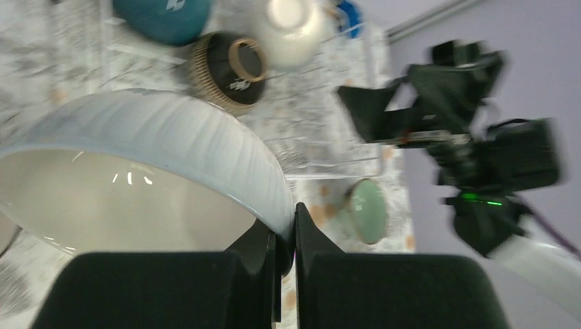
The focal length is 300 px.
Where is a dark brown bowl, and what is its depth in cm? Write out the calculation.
Position in the image: (227, 73)
Edges: (192, 51), (264, 88)
Size in pixels = sqrt((264 - 192)^2 + (88 - 51)^2) = 81 px
Physical size: about 9.5 cm
Depth = focal length * physical size / size in pixels = 300 * 9.5 / 81 = 35.2 cm
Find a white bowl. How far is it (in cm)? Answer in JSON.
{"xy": [287, 25], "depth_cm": 37.6}
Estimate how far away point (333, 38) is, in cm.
63.9
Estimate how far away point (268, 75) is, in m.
0.49
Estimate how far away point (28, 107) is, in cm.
27.5
